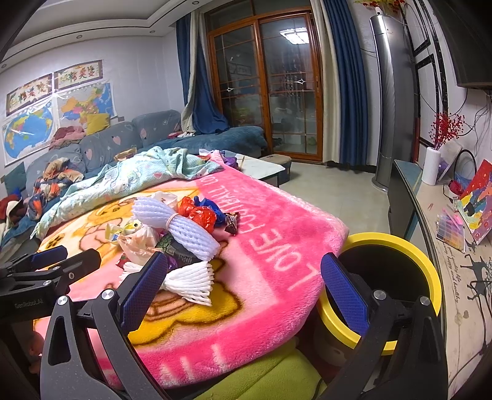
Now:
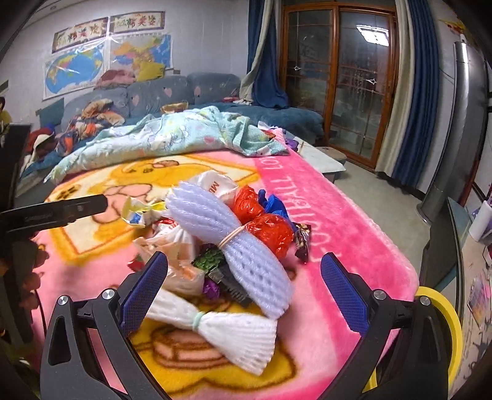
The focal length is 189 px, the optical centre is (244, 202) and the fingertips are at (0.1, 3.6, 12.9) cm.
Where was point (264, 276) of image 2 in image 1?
[192, 235]
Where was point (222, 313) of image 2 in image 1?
[177, 269]
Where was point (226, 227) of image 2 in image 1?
[167, 215]
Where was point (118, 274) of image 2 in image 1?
[112, 276]
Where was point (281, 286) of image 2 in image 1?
[205, 240]
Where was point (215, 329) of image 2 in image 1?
[174, 280]
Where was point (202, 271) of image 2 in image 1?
[161, 248]
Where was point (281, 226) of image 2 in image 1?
[205, 211]
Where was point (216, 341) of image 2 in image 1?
[176, 287]
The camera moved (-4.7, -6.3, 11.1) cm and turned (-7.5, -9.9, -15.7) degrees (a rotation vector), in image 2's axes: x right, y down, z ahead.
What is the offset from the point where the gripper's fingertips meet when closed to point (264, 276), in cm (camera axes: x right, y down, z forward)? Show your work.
Same point in image 1: (192, 235)
Lens distortion: small
Without the rotation = (192, 235) rotated by (7.5, 9.9, 15.7) degrees = (223, 199)
Parallax in y = 199 - 276 = -77 px
Pixels from centre = 199 - 202 = -3 px
Depth = (focal length * move down - pixels from centre * move ahead) / parallax = (189 * (-6.3) - (-3) * 11.1) / (-77) = (-1190.7 - (-33.3)) / (-77) = -1157.4 / (-77) = 15.0 cm
Right of the camera ~ 1.7 cm
Down from the camera ~ 6.3 cm
From the fingertips = (right, down, depth) - fingertips = (1.7, 6.3, 15.0) - (0.1, 3.6, 12.9) = (1.6, 2.7, 2.1) cm
Is that point where the fingertips would close? no
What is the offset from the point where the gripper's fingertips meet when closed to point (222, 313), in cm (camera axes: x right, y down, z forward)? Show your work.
Same point in image 1: (177, 269)
Lens distortion: too large to triangulate
Depth ~ 14.7 cm
Right of the camera ~ -2.0 cm
Down from the camera ~ 9.9 cm
From the fingertips = (right, down, depth) - fingertips = (-2.0, 9.9, 14.7) - (0.1, 3.6, 12.9) = (-2.1, 6.3, 1.8) cm
Is that point where the fingertips would close? no
